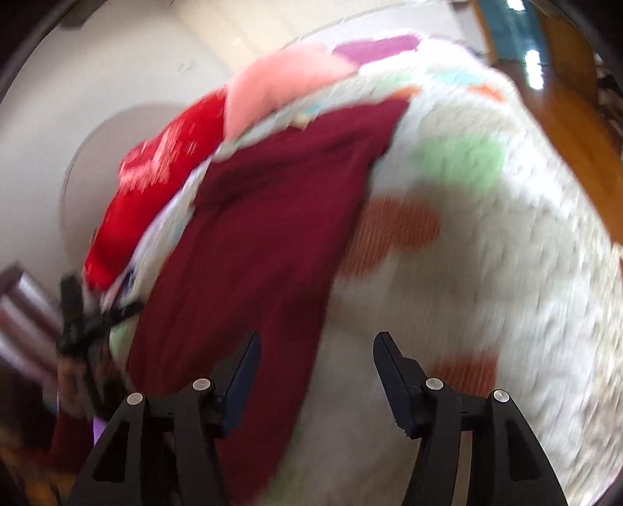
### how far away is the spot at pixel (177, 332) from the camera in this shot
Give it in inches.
9.5 inches

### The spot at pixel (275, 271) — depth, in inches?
8.1 inches

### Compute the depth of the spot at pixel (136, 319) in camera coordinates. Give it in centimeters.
34.6 centimeters

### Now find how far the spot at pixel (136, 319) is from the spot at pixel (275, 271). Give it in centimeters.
33.2 centimeters

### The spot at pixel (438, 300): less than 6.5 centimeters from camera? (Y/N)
N

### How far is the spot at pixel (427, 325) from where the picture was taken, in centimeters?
12.7 centimeters

